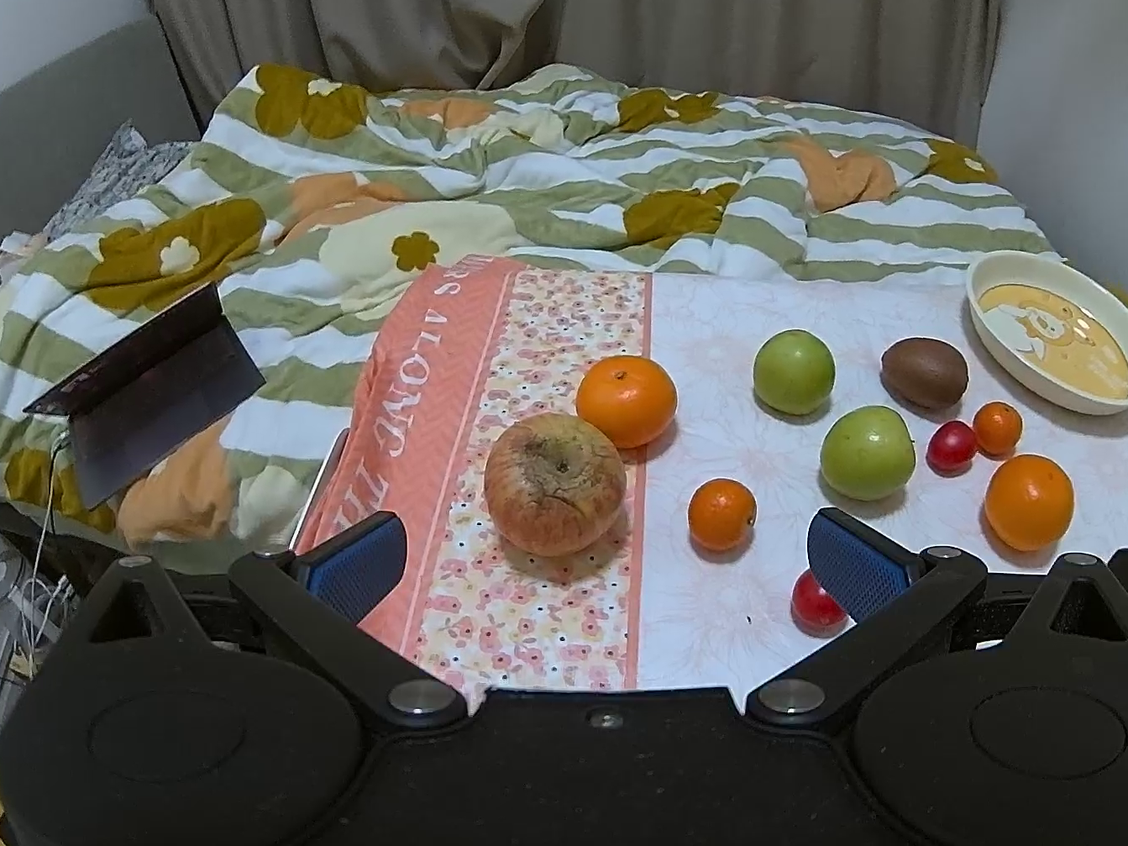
Now determine: the cream plate seen at (x=1010, y=268) or the orange seen at (x=628, y=396), which is farther from the camera?
=> cream plate
In the real world, how wide is the green apple seen at (x=791, y=370) in millimeters? A rough figure will do. Just the number.
=> 52
If I'm looking through this camera, how far away is the green apple seen at (x=791, y=370) in millimeters? A rough figure will do. Just the number.
=> 374
